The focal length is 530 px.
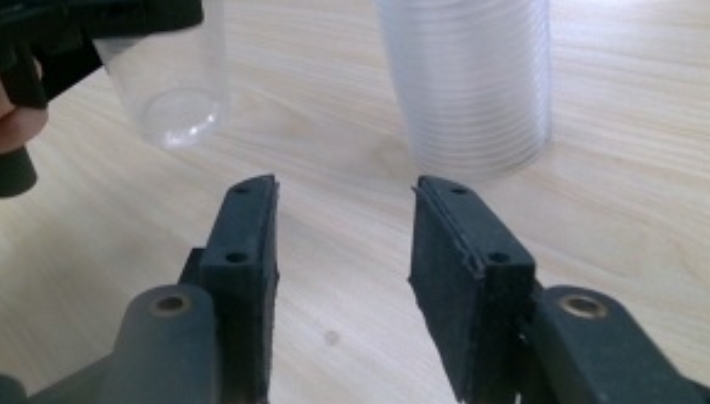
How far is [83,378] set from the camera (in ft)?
0.193

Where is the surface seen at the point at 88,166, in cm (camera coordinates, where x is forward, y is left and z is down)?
(36.4, 19.3, -2.5)

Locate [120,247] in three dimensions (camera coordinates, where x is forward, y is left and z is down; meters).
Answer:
(0.290, 0.134, 0.026)

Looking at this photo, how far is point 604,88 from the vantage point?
28.0cm

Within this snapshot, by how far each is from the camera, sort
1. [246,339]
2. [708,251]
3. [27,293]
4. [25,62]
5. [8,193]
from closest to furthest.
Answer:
[246,339] < [25,62] < [708,251] < [8,193] < [27,293]

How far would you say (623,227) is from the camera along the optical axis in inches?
8.58

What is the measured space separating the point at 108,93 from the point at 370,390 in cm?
37.7

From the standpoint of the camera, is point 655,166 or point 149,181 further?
point 149,181

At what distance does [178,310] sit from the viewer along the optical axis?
0.217 ft

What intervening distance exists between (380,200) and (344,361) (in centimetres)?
8.6

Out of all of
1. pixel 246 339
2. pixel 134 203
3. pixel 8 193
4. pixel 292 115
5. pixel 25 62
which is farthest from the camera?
pixel 292 115

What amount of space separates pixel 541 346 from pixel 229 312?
0.041 meters

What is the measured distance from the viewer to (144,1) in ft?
0.539

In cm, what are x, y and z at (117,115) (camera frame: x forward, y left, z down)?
(41.0, 19.3, -7.0)

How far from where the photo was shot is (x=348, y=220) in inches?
10.18

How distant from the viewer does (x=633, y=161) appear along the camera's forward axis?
241 millimetres

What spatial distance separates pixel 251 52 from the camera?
0.426 metres

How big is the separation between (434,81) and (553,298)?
6.48 inches

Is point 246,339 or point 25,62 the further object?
point 25,62

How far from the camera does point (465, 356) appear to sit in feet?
0.267

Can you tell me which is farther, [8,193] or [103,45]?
[8,193]

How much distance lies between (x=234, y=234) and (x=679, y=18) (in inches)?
12.51

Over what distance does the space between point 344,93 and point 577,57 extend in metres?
0.136
